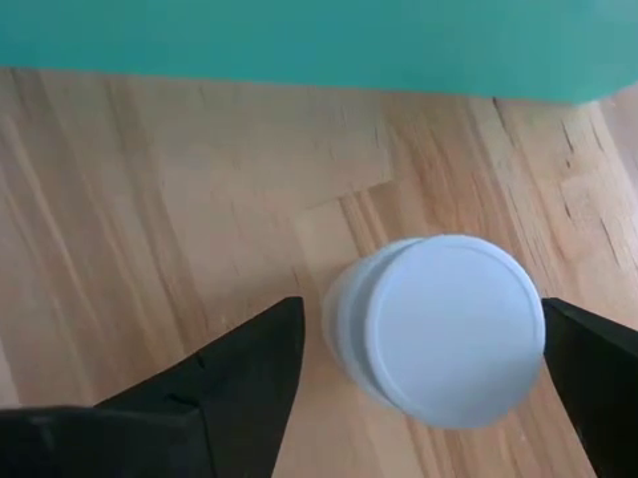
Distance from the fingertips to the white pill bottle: 27 mm.
